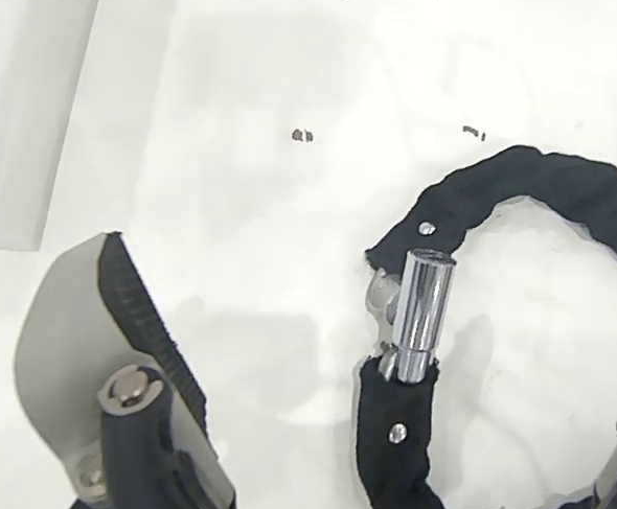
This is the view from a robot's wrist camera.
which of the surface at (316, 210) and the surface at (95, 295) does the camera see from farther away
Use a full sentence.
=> Of the surface at (316, 210) and the surface at (95, 295), the one farther from the camera is the surface at (316, 210).
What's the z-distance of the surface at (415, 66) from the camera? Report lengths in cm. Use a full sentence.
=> In camera coordinates, the surface at (415, 66) has a depth of 23.8 cm.
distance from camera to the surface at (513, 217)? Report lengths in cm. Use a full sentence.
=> The depth at the surface at (513, 217) is 22.1 cm.
